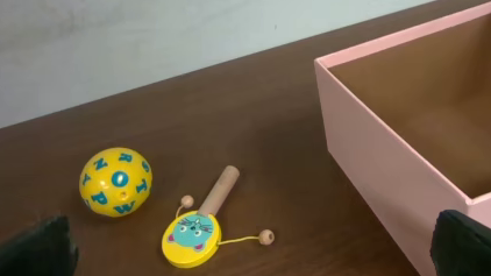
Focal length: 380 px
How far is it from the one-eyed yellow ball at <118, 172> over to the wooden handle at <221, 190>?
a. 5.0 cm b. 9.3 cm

b

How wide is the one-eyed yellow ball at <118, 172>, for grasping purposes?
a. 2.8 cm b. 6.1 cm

b

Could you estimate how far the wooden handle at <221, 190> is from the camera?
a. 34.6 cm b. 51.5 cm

a

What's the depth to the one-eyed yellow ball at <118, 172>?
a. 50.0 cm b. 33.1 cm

b

